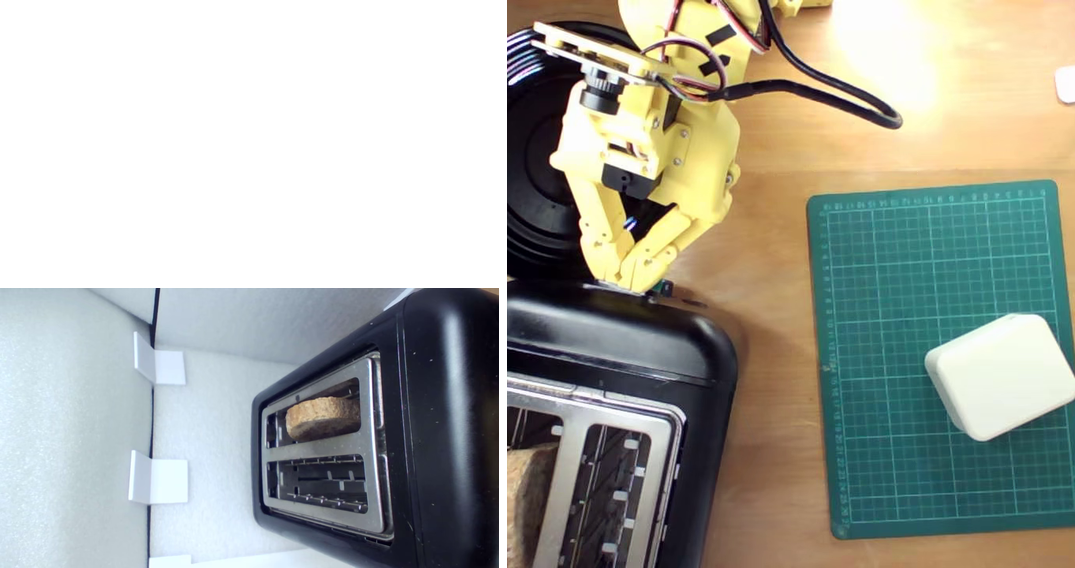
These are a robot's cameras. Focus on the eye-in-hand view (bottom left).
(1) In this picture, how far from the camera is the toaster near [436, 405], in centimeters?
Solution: It's about 18 cm away.
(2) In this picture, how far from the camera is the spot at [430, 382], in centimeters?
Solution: It's about 18 cm away.
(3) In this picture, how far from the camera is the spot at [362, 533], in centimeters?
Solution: It's about 24 cm away.
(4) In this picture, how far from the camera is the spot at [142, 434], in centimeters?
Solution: It's about 41 cm away.
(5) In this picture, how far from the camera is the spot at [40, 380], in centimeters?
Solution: It's about 30 cm away.
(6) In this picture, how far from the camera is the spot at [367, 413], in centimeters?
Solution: It's about 23 cm away.
